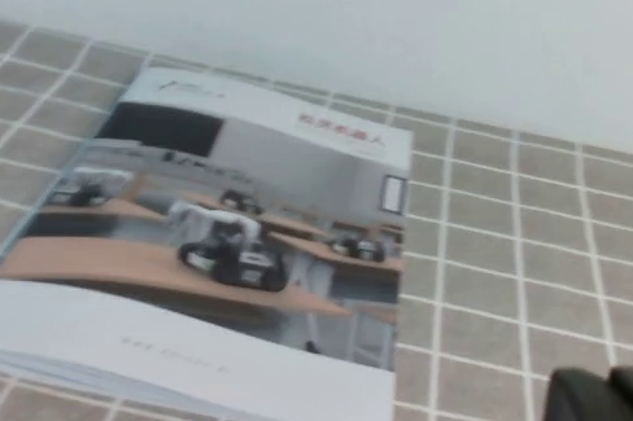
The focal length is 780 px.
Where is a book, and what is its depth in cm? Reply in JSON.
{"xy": [206, 266], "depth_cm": 42.1}
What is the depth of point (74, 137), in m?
0.505
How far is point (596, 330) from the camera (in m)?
0.438
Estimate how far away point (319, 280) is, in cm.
43.2
